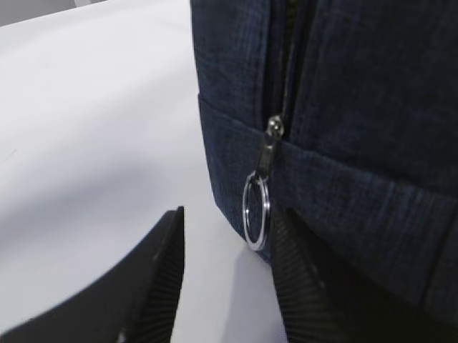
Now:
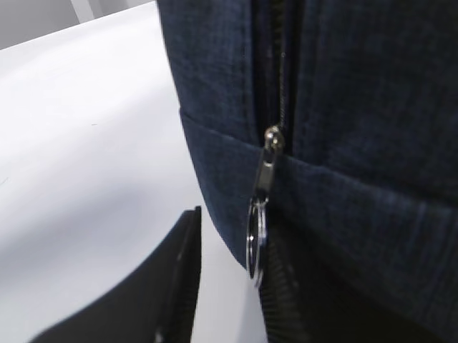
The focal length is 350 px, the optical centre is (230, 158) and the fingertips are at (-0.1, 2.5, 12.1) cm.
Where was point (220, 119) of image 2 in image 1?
[232, 105]
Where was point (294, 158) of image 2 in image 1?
[290, 144]
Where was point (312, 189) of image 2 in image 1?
[303, 170]
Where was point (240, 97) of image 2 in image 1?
[252, 88]
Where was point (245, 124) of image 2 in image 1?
[252, 111]
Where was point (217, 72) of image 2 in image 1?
[235, 66]
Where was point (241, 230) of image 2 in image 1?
[240, 203]
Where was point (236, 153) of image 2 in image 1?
[242, 135]
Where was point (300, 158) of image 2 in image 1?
[295, 144]
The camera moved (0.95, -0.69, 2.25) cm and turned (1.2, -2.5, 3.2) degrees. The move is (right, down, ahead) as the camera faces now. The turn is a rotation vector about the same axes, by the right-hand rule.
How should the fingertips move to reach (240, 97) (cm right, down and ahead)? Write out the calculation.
In image 1: (252, 88)
Lens distortion: small
Without the rotation = (252, 88) rotated by (-1.2, 2.5, -3.2) degrees = (264, 94)
Disparity in x = 264 - 240 = 24 px
Pixels from centre = 264 - 230 = 34 px
Depth = (focal length * move right - pixels from centre * move ahead) / disparity = (350 * 0.95 - 34 * 2.25) / 24 = (332.5 - 76.5) / 24 = 256 / 24 = 10.7 cm
Right of the camera = (x - centre x) * depth / focal length = (240 - 230) * 10.7 / 350 = 0.3 cm
Down from the camera = (y - centre y) * depth / focal length = (97 - 158) * 10.7 / 350 = -1.9 cm
Offset = (right, down, depth) - fingertips = (0.3, -1.9, 10.7) - (-0.1, 2.5, 12.1) = (0.4, -4.4, -1.4) cm
If I closed now, would that point be between the fingertips? no
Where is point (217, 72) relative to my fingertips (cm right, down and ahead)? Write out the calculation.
In image 1: (235, 66)
Lens distortion: small
Without the rotation = (235, 66) rotated by (-1.2, 2.5, -3.2) degrees = (245, 73)
Disparity in x = 245 - 217 = 28 px
Pixels from centre = 245 - 230 = 15 px
Depth = (focal length * move right - pixels from centre * move ahead) / disparity = (350 * 0.95 - 15 * 2.25) / 28 = (332.5 - 33.75) / 28 = 298.75 / 28 = 10.7 cm
Right of the camera = (x - centre x) * depth / focal length = (217 - 230) * 10.7 / 350 = -0.4 cm
Down from the camera = (y - centre y) * depth / focal length = (72 - 158) * 10.7 / 350 = -2.6 cm
Offset = (right, down, depth) - fingertips = (-0.4, -2.6, 10.7) - (-0.1, 2.5, 12.1) = (-0.3, -5.1, -1.4) cm
If I closed now, would that point be between the fingertips? no
